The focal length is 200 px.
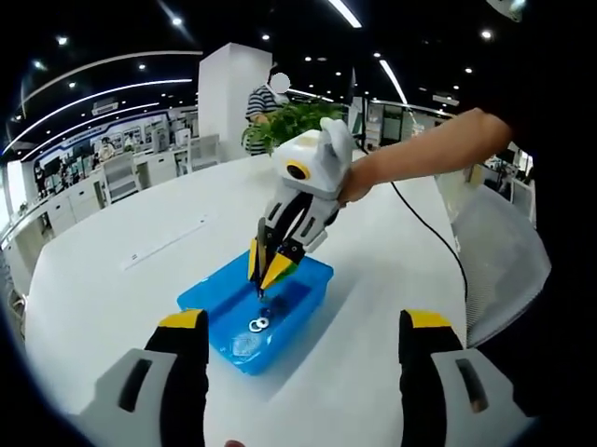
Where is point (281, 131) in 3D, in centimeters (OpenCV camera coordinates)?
(-7.9, -34.2, 67.4)

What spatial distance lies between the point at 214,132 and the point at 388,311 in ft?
11.501

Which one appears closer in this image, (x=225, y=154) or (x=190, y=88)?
(x=225, y=154)

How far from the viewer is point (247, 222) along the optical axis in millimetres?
462

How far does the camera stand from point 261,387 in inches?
5.87

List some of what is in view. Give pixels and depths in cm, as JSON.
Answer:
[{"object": "container", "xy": [298, 280], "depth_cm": 28.6}, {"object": "washers", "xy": [257, 324], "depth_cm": 21.8}]

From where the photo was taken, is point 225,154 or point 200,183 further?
point 225,154

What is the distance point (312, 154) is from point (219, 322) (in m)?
0.231

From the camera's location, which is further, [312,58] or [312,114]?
[312,58]

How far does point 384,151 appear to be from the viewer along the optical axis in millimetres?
240

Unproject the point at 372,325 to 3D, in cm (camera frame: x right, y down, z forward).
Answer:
(9.3, 13.5, 22.4)

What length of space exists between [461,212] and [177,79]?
564.6 centimetres

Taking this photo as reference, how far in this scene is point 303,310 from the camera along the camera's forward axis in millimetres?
212

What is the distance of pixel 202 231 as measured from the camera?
0.418 m

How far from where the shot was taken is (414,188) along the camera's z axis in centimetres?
76.7

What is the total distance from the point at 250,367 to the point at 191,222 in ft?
1.363

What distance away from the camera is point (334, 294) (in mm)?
276

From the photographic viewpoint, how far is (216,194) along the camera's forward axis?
632 millimetres
